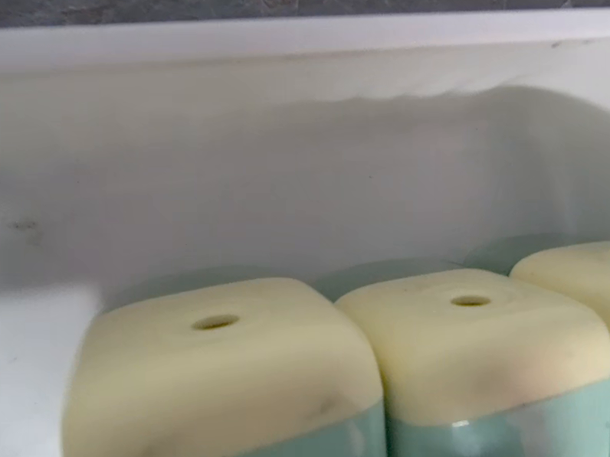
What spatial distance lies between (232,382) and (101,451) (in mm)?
21

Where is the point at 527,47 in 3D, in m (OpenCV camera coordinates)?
(0.051, -0.038, 0.116)

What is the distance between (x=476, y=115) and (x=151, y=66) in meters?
0.12

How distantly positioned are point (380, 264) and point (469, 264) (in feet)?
0.11

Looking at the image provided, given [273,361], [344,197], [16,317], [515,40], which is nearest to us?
[273,361]

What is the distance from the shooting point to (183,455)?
0.08 meters

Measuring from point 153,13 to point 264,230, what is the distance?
63mm

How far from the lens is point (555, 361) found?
0.318ft

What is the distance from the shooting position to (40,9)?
5.67 inches

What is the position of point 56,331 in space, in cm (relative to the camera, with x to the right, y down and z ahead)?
(-6.7, 2.7, 14.6)

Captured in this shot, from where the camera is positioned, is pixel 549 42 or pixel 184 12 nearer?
pixel 549 42

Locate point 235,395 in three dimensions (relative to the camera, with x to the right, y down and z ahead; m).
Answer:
(-0.011, 0.025, 0.082)

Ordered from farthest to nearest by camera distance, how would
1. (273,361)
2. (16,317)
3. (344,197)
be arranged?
(344,197) > (16,317) > (273,361)

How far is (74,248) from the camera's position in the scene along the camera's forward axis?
0.481ft

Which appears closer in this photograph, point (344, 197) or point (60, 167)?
point (60, 167)

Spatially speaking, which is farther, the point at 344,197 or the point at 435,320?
the point at 344,197

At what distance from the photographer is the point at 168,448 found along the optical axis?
0.08 metres

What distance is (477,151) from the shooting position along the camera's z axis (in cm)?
17.7

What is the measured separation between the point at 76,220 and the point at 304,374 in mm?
91

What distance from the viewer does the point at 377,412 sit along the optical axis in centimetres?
8.9

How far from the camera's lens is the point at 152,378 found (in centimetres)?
8.5

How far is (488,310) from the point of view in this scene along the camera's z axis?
4.20 inches

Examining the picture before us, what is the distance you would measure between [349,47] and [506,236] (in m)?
0.11
